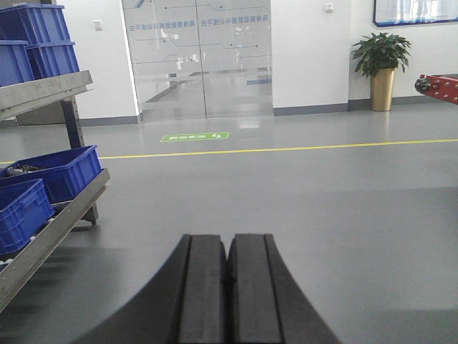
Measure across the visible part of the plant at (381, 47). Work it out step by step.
Real size ≈ 42.6 cm
Edges: (379, 33), (384, 68)
Apparent size = sqrt((384 - 379)^2 + (68 - 33)^2) = 35 px
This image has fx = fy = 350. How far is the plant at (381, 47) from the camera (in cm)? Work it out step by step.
Distance from the camera = focal length * real size / apparent size = 350 * 42.6 / 35 = 426.0 cm
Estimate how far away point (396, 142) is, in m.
3.090
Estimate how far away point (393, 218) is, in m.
1.909
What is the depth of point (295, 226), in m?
1.909
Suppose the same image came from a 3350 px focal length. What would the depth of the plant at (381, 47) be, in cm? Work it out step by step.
Distance from the camera = focal length * real size / apparent size = 3350 * 42.6 / 35 = 4077.4 cm
